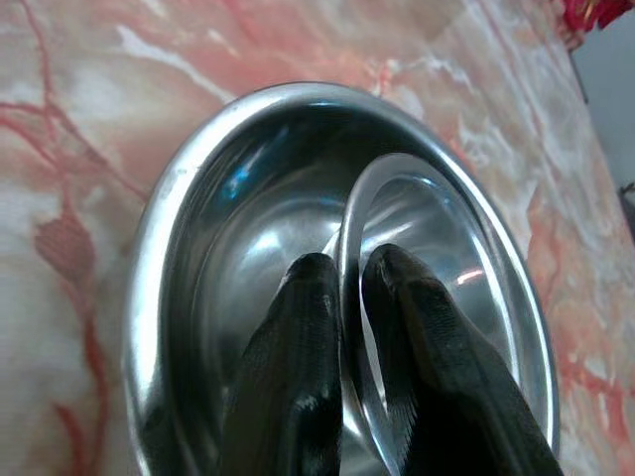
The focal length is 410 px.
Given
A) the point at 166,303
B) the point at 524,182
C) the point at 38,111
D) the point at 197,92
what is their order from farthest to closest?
1. the point at 524,182
2. the point at 197,92
3. the point at 38,111
4. the point at 166,303

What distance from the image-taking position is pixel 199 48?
0.175m

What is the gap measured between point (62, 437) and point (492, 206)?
0.583 feet

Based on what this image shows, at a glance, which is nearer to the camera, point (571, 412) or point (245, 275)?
point (245, 275)

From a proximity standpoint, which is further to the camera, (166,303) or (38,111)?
(38,111)

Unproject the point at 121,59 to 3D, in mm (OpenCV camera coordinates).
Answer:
(-75, -68, 151)

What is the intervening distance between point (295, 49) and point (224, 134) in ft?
0.364

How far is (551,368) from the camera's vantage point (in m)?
0.176

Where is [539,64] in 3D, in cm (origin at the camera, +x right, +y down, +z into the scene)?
(26.6, -21.3, 48.9)

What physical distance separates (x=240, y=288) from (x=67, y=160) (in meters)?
0.068

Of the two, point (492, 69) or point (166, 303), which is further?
point (492, 69)

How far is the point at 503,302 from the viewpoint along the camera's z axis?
18.4 cm

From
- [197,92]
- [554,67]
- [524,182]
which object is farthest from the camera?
[554,67]

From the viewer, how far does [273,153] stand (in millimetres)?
150

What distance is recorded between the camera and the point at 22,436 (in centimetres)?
9.6

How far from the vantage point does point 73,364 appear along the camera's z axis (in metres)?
0.107

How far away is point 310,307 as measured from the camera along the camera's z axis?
70 mm

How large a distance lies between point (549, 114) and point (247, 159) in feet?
1.399

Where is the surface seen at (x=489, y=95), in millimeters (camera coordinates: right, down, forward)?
(151, -129, 361)

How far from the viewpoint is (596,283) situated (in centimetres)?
36.2

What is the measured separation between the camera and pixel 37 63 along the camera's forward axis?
13.2cm

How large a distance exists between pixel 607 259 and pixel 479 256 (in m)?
0.301
